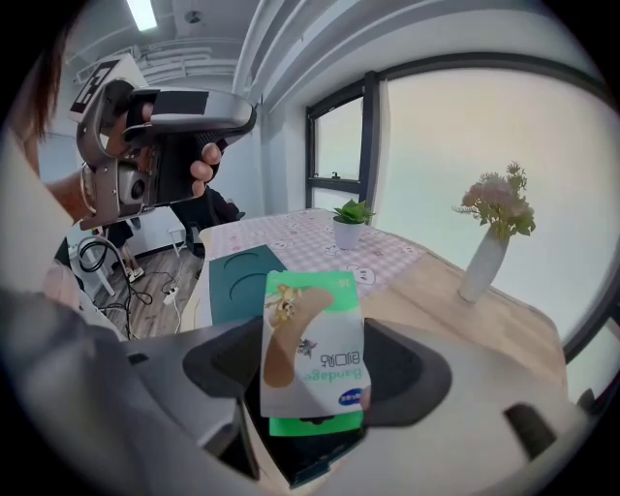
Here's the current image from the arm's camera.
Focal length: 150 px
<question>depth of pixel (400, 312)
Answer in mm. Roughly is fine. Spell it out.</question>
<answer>two hundred sixty-six millimetres</answer>
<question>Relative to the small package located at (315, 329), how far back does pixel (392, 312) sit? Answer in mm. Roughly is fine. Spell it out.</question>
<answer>one hundred eighty millimetres</answer>
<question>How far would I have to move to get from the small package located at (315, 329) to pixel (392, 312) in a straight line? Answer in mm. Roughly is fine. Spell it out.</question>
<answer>two hundred fifty-six millimetres</answer>
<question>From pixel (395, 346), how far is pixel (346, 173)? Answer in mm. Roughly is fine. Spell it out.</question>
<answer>one thousand four hundred forty-nine millimetres</answer>
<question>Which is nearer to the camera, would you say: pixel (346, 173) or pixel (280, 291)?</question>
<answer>pixel (280, 291)</answer>
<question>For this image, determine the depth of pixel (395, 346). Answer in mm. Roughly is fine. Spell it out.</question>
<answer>fifty-five millimetres</answer>
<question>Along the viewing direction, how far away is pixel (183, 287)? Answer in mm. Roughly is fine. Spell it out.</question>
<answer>one thousand two hundred sixty-seven millimetres</answer>
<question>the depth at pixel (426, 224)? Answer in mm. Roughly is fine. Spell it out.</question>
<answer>seven hundred ninety-three millimetres</answer>
